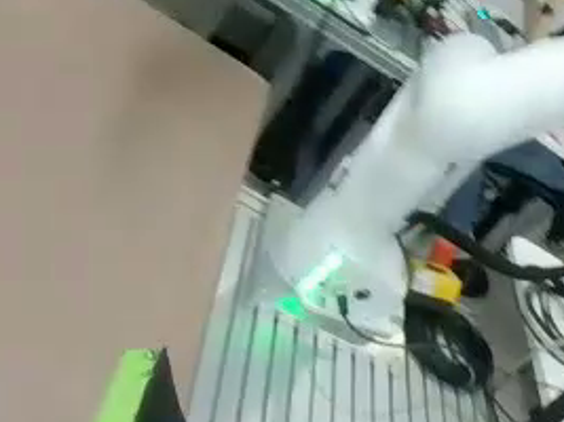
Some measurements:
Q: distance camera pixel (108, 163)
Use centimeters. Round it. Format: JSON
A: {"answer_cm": 78}
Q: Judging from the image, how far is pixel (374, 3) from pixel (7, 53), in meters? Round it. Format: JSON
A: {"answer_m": 1.42}
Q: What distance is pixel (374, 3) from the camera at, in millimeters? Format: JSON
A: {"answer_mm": 2037}
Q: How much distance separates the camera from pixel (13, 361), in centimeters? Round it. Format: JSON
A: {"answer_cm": 55}
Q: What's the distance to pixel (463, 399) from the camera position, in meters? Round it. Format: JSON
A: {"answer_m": 1.07}
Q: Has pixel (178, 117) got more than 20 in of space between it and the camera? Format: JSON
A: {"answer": true}
